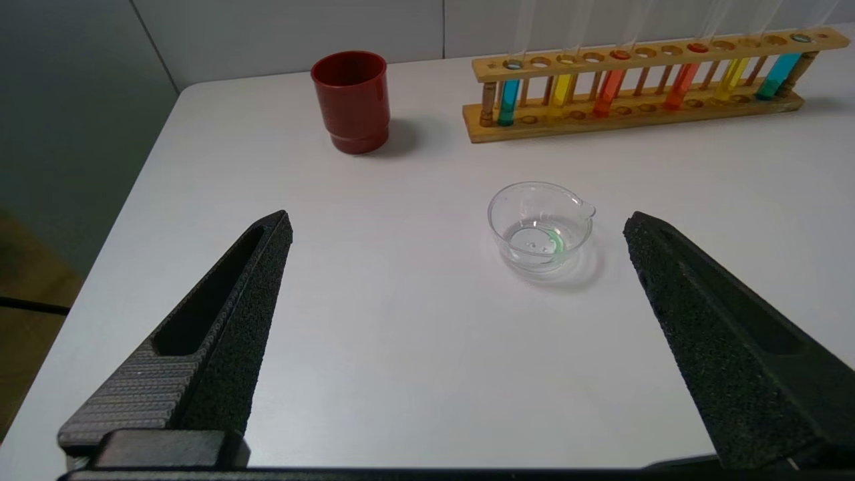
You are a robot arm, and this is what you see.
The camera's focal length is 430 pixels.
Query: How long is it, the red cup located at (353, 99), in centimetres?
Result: It measures roughly 11.5 centimetres.
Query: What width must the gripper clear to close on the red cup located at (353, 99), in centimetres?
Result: 7.4 centimetres, roughly.
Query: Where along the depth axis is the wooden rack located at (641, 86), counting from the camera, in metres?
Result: The depth is 0.517 metres.
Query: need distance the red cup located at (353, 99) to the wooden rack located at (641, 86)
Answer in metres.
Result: It's about 0.346 metres.
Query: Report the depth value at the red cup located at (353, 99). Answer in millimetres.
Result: 446 millimetres or so.
